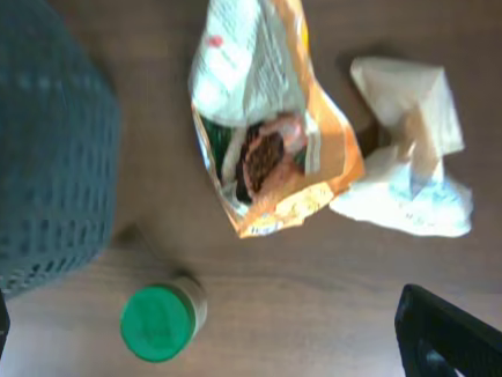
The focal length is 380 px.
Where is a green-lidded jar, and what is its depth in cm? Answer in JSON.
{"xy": [164, 315], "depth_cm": 33.3}
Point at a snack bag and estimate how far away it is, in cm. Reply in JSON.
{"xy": [406, 197], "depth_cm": 33.9}
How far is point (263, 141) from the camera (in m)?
0.292
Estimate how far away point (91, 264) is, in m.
0.441
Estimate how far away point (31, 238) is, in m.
0.256
